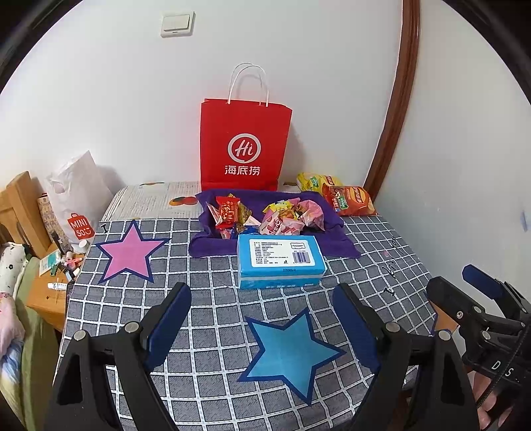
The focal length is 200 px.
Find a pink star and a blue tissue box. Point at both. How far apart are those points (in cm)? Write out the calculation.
Pink star: pixel (129, 253), depth ≈ 37.2 cm
Blue tissue box: pixel (269, 261), depth ≈ 34.7 cm
Difference across the image ≈ 29.8 cm
Depth difference = 37.2 - 34.7 = 2.5 cm
Total distance = √(difference across the image² + depth difference²) = √(29.8² + 2.5²) = 29.9 cm
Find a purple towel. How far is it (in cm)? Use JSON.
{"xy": [332, 241], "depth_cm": 44.4}
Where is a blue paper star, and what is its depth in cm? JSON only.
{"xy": [290, 355], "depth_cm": 27.0}
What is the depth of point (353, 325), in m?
0.083
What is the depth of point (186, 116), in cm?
49.7
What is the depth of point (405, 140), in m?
0.599
